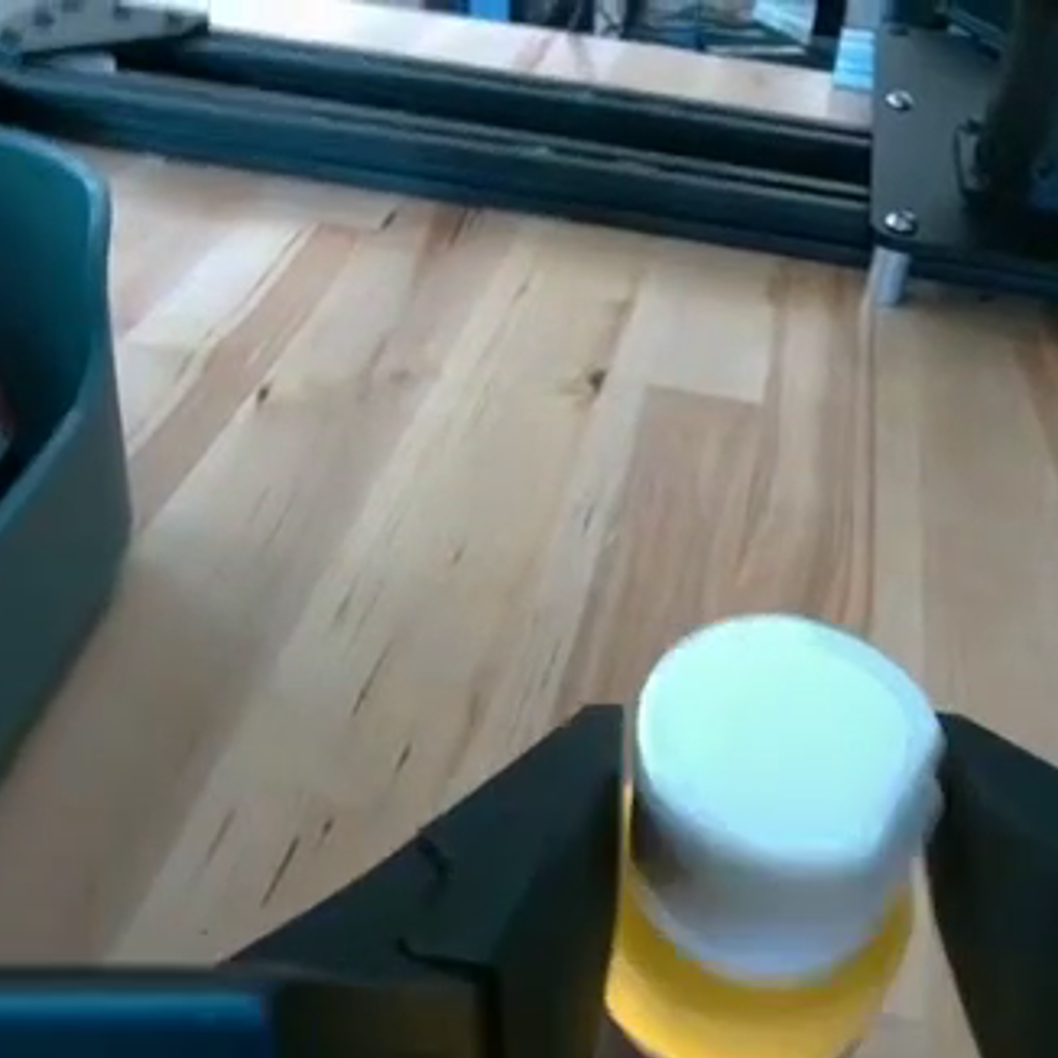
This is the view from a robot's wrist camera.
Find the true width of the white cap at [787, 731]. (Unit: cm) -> 2.5 cm wide.
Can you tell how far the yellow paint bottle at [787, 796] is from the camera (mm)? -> The yellow paint bottle at [787, 796] sits about 84 mm away.
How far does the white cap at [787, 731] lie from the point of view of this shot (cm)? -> Estimated at 8.8 cm.
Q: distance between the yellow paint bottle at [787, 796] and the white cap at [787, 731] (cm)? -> Approximately 0.6 cm.
